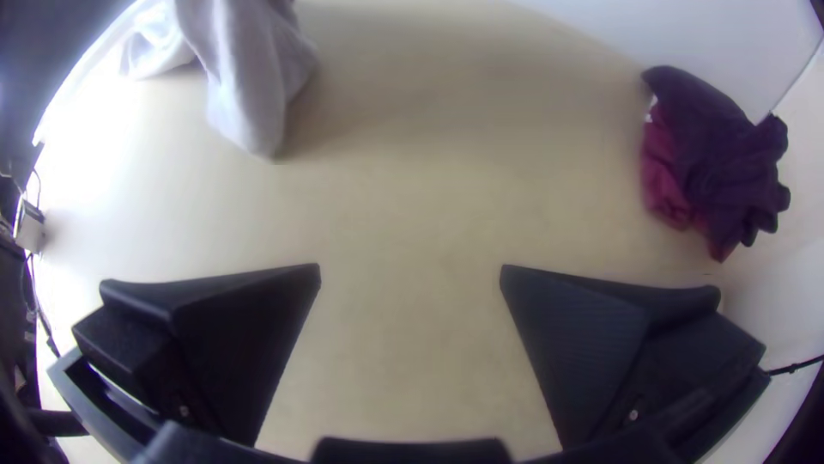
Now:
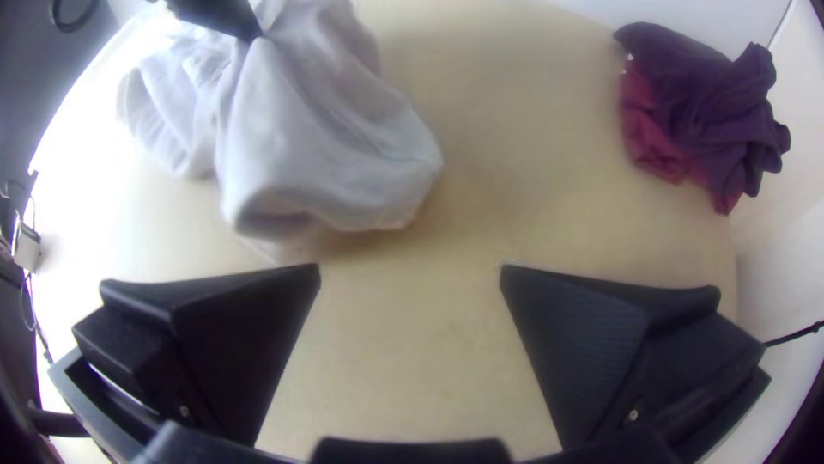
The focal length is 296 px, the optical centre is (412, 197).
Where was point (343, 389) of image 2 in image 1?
[385, 402]
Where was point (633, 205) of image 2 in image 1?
[641, 249]
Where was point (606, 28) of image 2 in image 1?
[633, 64]
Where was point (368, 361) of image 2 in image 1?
[409, 378]
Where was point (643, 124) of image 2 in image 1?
[661, 175]
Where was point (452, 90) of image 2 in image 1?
[495, 124]
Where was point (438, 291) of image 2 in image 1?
[474, 319]
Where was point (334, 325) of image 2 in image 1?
[380, 345]
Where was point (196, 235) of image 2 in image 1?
[234, 248]
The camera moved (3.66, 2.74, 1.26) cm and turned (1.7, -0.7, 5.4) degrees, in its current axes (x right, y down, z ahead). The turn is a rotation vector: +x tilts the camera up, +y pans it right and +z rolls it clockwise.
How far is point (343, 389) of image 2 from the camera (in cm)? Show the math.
Same point in image 1: (385, 402)
Lens distortion: too large to triangulate
Depth ≈ 14.1 cm
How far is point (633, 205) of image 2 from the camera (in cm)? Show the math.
Same point in image 1: (641, 249)
Lens distortion: too large to triangulate
Depth ≈ 19.4 cm
